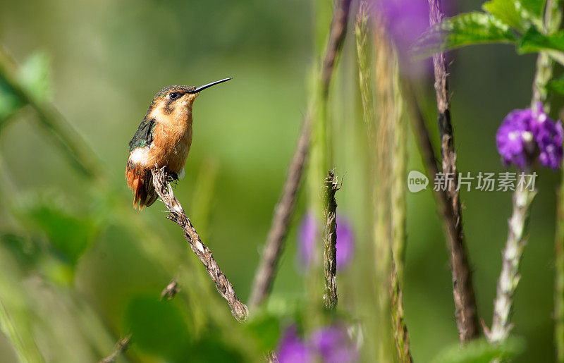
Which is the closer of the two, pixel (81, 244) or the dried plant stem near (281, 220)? pixel (81, 244)
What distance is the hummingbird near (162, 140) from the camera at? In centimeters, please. 42.3
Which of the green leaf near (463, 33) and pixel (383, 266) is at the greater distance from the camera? green leaf near (463, 33)
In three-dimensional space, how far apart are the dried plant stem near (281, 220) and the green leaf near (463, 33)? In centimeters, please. 11.6
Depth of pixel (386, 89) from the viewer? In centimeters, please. 31.3
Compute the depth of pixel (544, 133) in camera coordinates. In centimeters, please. 42.4
